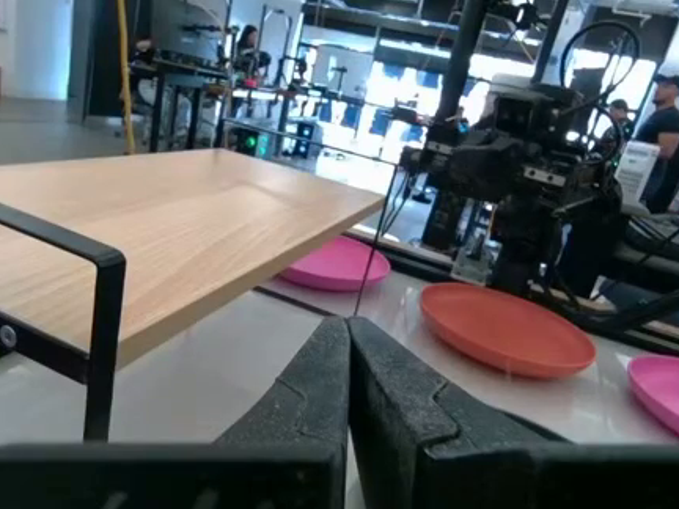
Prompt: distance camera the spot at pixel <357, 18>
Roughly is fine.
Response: 455 centimeters

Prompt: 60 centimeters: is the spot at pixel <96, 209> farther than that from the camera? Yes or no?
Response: no

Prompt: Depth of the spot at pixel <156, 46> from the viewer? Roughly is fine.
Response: 396 centimeters

